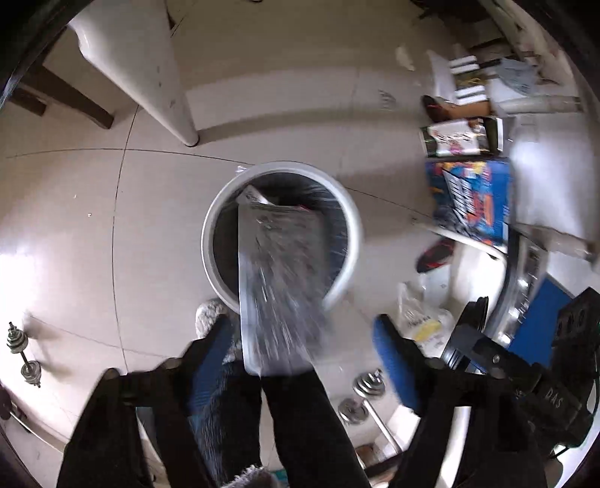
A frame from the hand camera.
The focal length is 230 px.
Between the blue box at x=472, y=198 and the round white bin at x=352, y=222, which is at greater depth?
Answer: blue box
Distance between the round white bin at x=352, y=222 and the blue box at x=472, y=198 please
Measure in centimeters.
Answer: 50.3
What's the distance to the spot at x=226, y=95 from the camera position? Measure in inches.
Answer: 18.3
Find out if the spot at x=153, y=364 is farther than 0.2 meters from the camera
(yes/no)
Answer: Yes.
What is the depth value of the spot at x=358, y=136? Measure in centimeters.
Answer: 59.6
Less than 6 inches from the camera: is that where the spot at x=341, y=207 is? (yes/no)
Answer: No.
